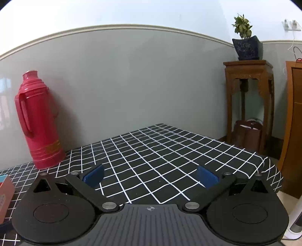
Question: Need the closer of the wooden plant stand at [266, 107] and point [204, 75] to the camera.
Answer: wooden plant stand at [266, 107]

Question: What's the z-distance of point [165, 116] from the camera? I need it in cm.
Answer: 75.5

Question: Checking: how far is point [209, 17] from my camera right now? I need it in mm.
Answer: 788

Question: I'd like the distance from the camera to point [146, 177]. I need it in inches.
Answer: 12.5

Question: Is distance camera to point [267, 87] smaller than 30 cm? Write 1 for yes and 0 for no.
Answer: 0

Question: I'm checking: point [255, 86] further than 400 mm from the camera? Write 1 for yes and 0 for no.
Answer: 1

